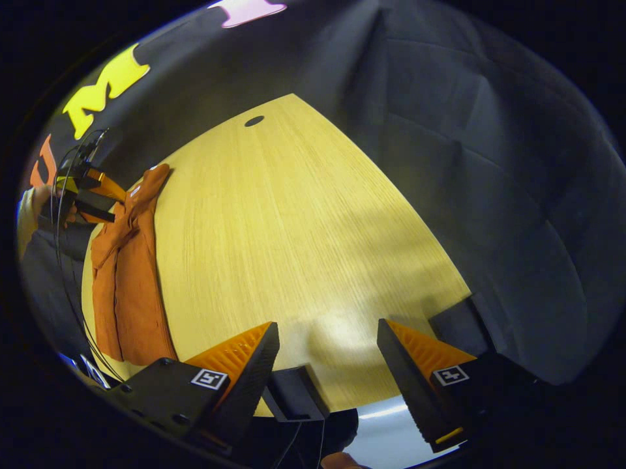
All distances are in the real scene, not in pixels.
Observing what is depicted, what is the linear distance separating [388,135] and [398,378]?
0.739 m

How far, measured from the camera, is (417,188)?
25.61 inches

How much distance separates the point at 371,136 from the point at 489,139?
429mm

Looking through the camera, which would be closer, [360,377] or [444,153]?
[360,377]

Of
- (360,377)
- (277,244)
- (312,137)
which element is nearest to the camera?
(360,377)

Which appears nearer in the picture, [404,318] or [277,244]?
[404,318]

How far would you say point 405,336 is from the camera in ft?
0.353

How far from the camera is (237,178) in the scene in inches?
13.47

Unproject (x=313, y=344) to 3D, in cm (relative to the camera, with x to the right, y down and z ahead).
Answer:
(-0.1, 12.2, 17.8)

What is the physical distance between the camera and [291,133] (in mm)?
374

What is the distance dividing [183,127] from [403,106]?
688mm

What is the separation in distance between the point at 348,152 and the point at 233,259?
9.59 inches

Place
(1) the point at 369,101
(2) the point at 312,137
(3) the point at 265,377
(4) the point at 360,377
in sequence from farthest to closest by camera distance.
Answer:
1. (1) the point at 369,101
2. (2) the point at 312,137
3. (4) the point at 360,377
4. (3) the point at 265,377

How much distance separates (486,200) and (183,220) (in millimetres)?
729

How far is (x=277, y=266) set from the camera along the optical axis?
233mm

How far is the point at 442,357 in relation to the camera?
7.5cm

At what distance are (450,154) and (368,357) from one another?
1.947 feet

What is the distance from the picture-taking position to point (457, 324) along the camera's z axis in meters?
0.128

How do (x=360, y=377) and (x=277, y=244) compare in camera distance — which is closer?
(x=360, y=377)

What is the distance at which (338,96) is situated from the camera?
1.770 ft

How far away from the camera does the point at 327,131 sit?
34.5cm

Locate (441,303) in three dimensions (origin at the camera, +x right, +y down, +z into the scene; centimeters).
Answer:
(12.0, 7.4, 16.0)

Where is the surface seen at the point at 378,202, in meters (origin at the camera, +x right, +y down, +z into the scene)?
(0.077, -0.044, 0.237)
